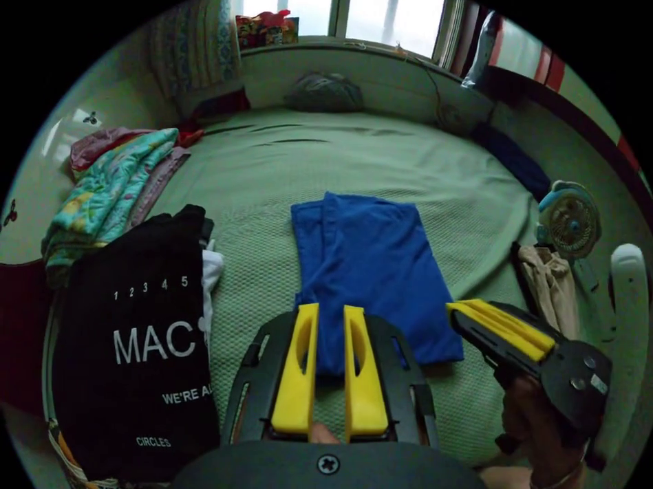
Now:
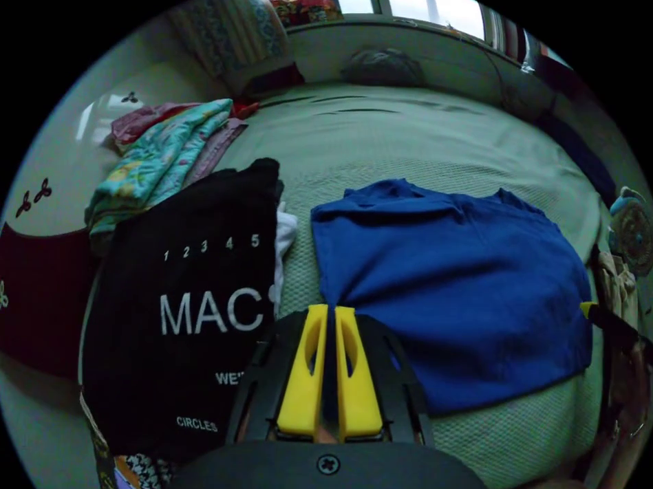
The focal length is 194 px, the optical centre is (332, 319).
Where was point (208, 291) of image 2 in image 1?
[151, 326]
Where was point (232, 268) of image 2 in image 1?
[168, 305]
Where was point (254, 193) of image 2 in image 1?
[183, 240]
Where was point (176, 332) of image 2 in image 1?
[128, 361]
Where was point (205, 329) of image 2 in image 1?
[150, 357]
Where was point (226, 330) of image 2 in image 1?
[166, 357]
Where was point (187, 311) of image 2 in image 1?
[135, 343]
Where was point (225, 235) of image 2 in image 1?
[161, 277]
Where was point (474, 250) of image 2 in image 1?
[378, 267]
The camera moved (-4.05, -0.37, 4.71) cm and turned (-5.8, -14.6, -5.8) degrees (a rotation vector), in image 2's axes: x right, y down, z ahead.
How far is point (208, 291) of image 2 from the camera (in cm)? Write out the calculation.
Same point in image 1: (151, 326)
Lens distortion: too large to triangulate
Depth by eye ≈ 16.8 cm
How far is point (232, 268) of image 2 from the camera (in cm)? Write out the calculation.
Same point in image 1: (168, 305)
Lens distortion: too large to triangulate
Depth by eye ≈ 17.1 cm
